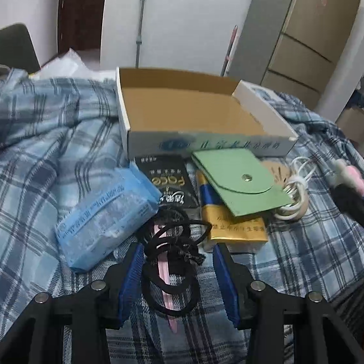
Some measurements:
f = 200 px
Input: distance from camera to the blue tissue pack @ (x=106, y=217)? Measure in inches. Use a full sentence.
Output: Looking through the camera, the blue tissue pack @ (x=106, y=217) is about 4.6 in away.
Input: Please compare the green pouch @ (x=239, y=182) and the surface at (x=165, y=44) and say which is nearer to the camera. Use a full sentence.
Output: Between the green pouch @ (x=239, y=182) and the surface at (x=165, y=44), the lens is nearest to the green pouch @ (x=239, y=182).
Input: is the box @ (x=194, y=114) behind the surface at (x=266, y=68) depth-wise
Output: nope
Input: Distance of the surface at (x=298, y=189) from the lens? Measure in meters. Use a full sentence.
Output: The range from the camera to the surface at (x=298, y=189) is 0.180 m.
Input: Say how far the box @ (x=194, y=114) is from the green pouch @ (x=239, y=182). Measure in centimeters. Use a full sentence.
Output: From the box @ (x=194, y=114) to the green pouch @ (x=239, y=182) it is 15.9 cm.
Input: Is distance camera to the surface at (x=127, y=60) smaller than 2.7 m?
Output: yep
